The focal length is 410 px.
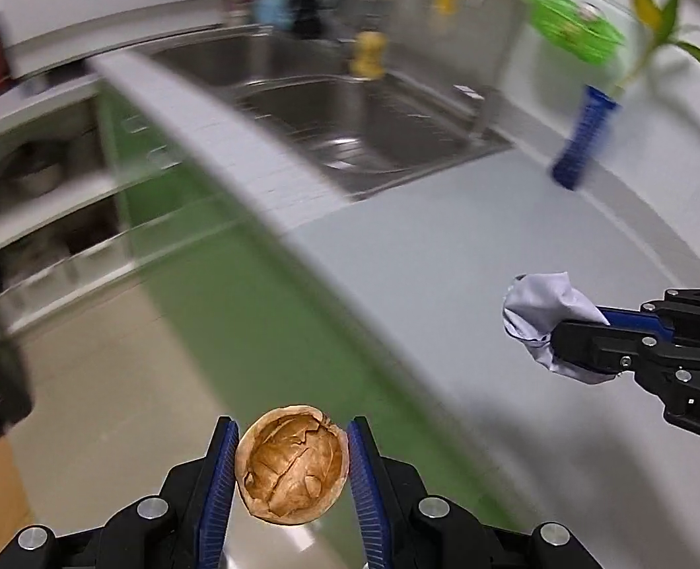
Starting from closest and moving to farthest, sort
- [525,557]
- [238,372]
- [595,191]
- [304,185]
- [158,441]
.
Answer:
[525,557], [304,185], [595,191], [238,372], [158,441]

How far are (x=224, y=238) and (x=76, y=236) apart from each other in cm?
99.0

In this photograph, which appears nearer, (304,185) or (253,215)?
(253,215)

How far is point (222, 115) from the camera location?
527mm

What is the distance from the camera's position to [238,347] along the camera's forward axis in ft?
2.285

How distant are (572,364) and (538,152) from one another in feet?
2.003

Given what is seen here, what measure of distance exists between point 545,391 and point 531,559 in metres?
0.296

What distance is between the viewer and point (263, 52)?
931 mm

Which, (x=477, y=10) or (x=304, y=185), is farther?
(x=477, y=10)

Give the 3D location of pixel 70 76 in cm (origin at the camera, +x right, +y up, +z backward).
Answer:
(-64.8, 54.0, -72.4)

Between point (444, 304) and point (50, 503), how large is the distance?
1.117 meters

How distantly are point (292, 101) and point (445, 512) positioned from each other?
2.428 ft

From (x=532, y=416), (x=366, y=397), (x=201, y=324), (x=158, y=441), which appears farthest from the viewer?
(x=158, y=441)

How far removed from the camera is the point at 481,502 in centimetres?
30.0

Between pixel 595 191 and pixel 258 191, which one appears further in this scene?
pixel 595 191

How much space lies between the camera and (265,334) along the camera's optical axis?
1.798ft

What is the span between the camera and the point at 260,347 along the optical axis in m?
0.596

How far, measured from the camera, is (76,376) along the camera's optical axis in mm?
1021

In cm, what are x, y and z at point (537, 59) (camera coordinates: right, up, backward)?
(34.5, 40.3, -58.9)

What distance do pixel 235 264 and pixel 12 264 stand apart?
1.020 m

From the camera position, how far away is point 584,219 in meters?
0.547

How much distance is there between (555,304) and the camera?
0.551 ft

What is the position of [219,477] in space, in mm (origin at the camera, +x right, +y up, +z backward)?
(-30, -46, -85)
